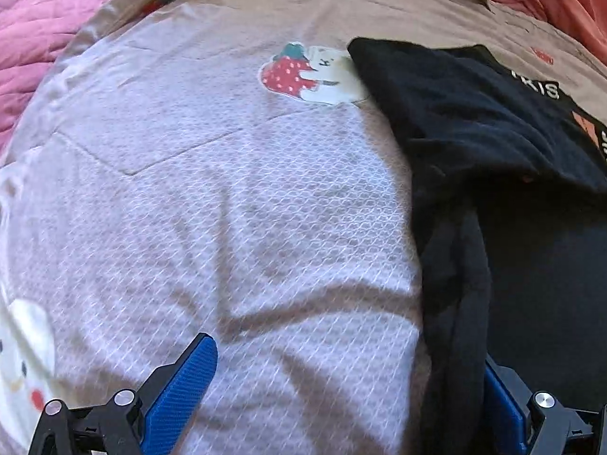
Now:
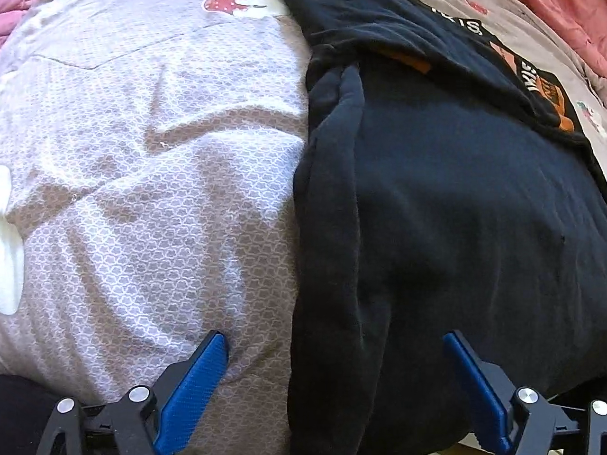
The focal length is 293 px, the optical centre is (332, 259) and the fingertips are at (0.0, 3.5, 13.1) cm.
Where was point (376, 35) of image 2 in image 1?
[493, 155]
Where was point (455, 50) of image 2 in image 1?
[559, 151]
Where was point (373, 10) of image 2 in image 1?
[467, 95]
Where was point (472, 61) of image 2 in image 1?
[573, 162]
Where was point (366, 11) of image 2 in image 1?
[459, 97]
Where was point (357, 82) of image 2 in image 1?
[481, 243]
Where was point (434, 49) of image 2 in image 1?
[548, 163]
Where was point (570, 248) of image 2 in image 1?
out of view
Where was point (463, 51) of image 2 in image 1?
[563, 147]
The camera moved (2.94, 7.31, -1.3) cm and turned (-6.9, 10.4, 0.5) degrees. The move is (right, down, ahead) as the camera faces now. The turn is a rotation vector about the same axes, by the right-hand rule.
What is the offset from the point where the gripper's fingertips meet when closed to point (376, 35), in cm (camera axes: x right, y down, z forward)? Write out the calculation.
Same point in image 1: (493, 155)
Lens distortion: too large to triangulate
Depth ≈ 14.4 cm
Right of the camera ≈ 2.8 cm
Down from the camera ≈ -14.2 cm
Offset = (right, down, depth) − fingertips = (2.8, -14.2, 14.4) − (0.0, 3.5, 13.1) = (2.8, -17.7, 1.3) cm
Is that point where the fingertips would close? no
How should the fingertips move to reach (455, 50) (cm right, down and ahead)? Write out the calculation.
Same point in image 1: (559, 151)
Lens distortion: too large to triangulate
Depth ≈ 17.8 cm
Right of the camera ≈ 10.0 cm
Down from the camera ≈ -17.1 cm
Offset = (right, down, depth) − fingertips = (10.0, -17.1, 17.8) − (0.0, 3.5, 13.1) = (10.0, -20.6, 4.7) cm
Is that point where the fingertips would close? no
